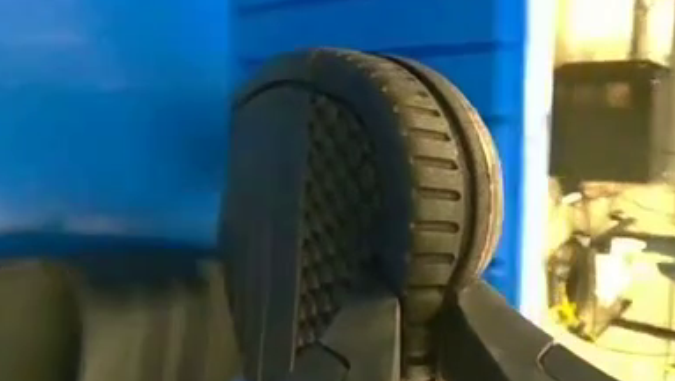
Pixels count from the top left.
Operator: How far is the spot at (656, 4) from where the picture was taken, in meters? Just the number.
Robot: 2.610
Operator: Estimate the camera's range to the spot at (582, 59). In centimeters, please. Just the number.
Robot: 277.3
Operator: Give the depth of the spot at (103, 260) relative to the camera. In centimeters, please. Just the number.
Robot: 28.1
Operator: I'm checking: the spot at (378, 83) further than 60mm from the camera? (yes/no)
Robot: Yes
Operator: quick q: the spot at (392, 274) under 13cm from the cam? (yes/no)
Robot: Yes
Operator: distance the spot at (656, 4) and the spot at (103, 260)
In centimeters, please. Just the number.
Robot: 297.7
